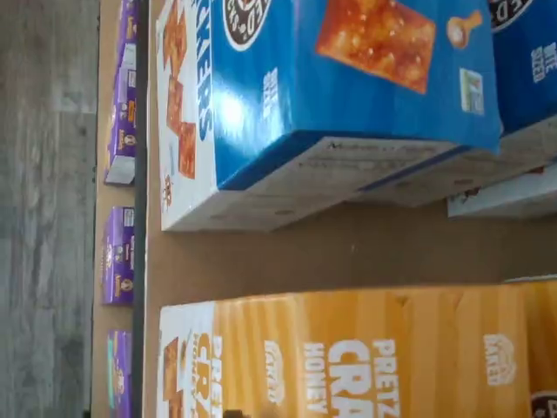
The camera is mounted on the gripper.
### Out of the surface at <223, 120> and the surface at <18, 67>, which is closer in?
The surface at <223, 120>

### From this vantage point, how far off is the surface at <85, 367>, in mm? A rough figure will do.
961 mm

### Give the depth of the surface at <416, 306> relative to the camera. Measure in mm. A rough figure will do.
134 mm

